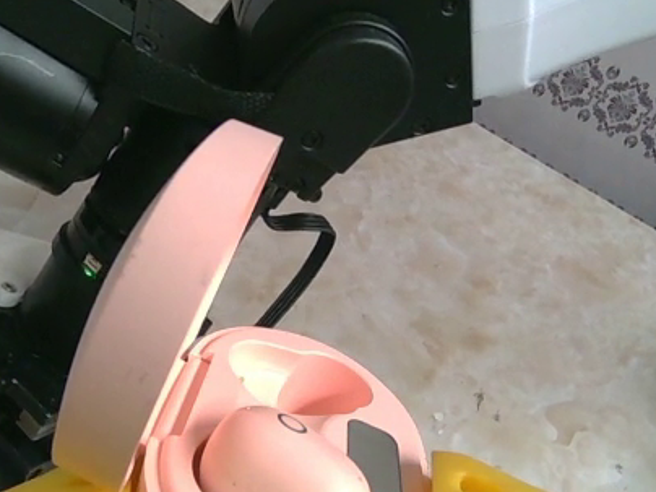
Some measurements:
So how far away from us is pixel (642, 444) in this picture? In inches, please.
Close to 17.9in.
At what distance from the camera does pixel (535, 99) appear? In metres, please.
It's 0.794m away.
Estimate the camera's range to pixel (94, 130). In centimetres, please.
About 18.9cm from the camera.
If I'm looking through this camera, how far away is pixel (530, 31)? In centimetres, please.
I'd say 18.4cm.
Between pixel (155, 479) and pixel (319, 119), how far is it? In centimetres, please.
About 12.3cm apart.
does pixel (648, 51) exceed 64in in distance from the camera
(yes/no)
no
